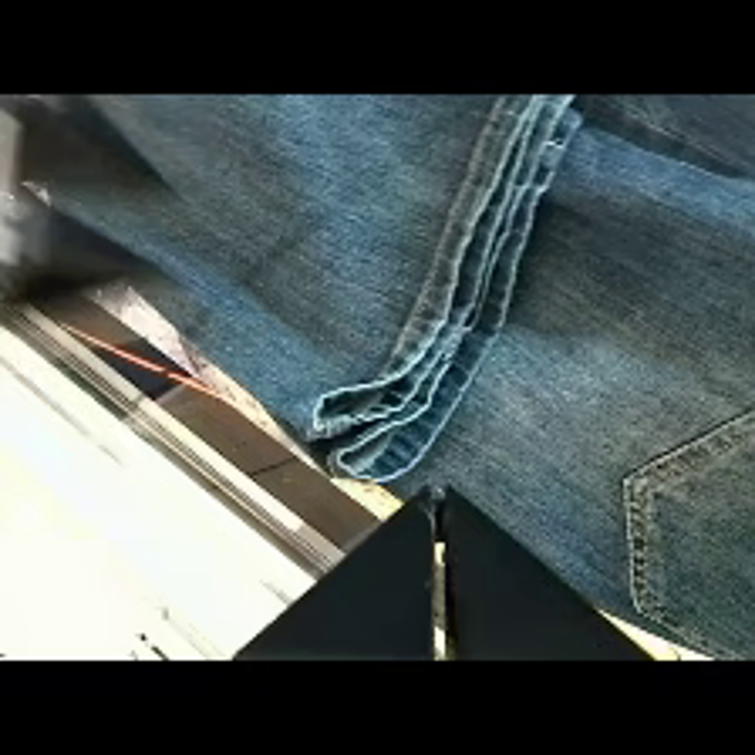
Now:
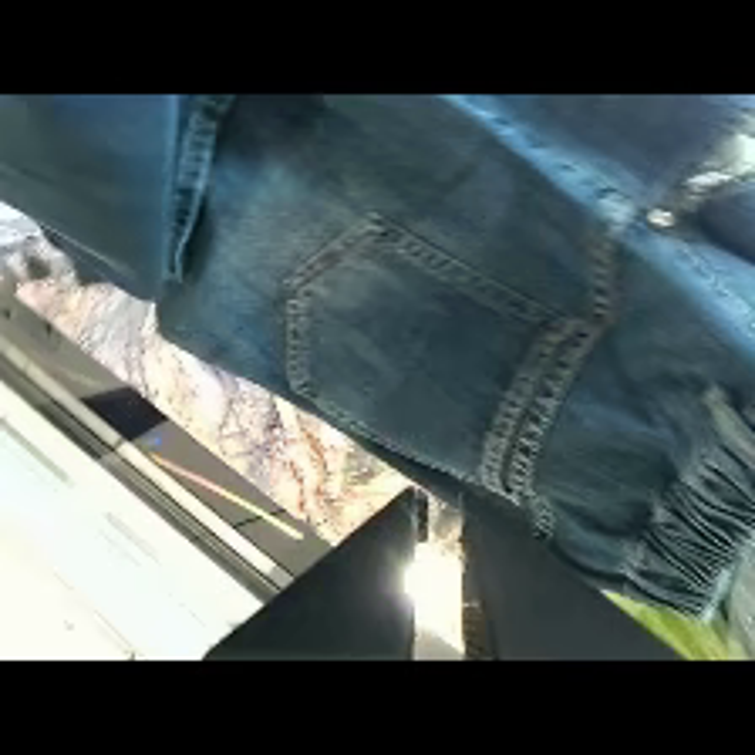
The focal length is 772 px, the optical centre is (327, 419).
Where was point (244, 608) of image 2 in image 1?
[272, 568]
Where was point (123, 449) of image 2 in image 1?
[144, 405]
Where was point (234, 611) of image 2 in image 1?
[262, 571]
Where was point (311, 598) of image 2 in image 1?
on the gripper
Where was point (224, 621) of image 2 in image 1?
[252, 581]
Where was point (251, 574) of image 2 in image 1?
[276, 534]
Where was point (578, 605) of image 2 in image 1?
on the gripper
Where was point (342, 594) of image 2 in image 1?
on the gripper
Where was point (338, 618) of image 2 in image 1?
on the gripper
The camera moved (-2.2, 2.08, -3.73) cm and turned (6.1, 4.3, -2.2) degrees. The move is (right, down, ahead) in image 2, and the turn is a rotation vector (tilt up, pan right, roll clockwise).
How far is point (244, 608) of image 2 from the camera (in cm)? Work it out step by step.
In image 1: (272, 568)
Lens distortion: small
With the camera's turn undone = (272, 568) rotated by (-6.1, -4.3, 2.2) degrees = (203, 654)
Parallax in y = 654 - 608 = 46 px
Pixels from centre = 654 - 419 = 235 px
Depth = (focal length × move down - pixels from centre × move ahead) / parallax = (772 × 2.08 - 235 × (-3.73)) / 46 = (1605.76 - (-876.55)) / 46 = 2482.31 / 46 = 54.0 cm
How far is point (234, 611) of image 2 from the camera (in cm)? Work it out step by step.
In image 1: (262, 571)
Lens distortion: small
With the camera's turn undone = (262, 571) rotated by (-6.1, -4.3, 2.2) degrees = (193, 657)
Parallax in y = 657 - 611 = 46 px
Pixels from centre = 657 - 419 = 238 px
Depth = (focal length × move down - pixels from centre × move ahead) / parallax = (772 × 2.08 - 238 × (-3.73)) / 46 = (1605.76 - (-887.74)) / 46 = 2493.5 / 46 = 54.2 cm
